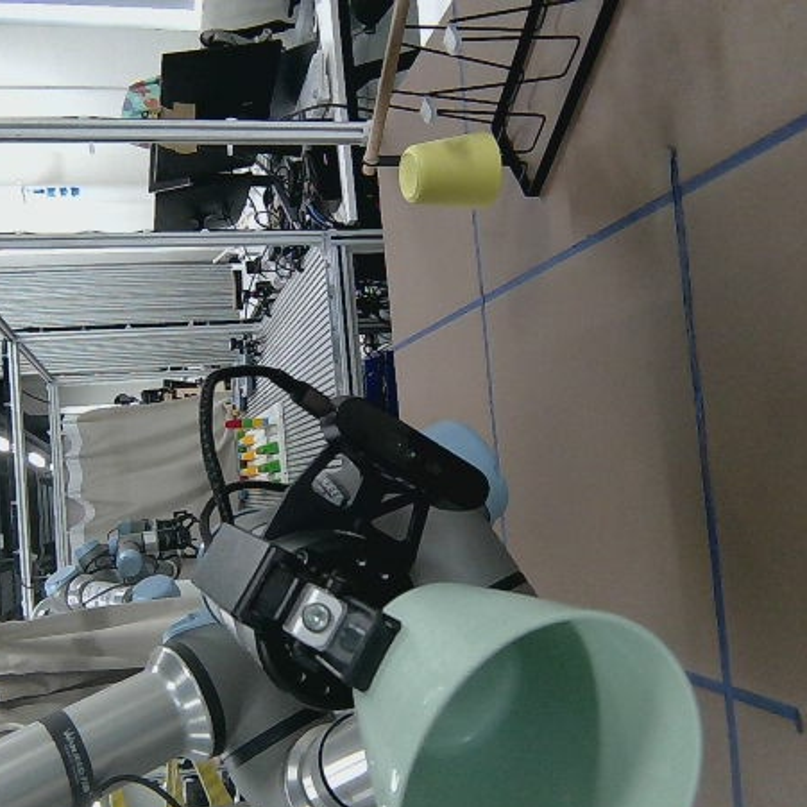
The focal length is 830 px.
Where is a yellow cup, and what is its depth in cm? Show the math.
Pixel: (453, 170)
Opposite edges: (399, 169), (501, 169)
Span in the image = 501 - 399 = 102 px
Actual span ≈ 10.1 cm
Depth = focal length × actual span / span in the image = 830 × 10.1 / 102 = 82.2 cm
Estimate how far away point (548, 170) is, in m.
0.870
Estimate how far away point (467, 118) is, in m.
1.014
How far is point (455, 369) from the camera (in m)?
1.178
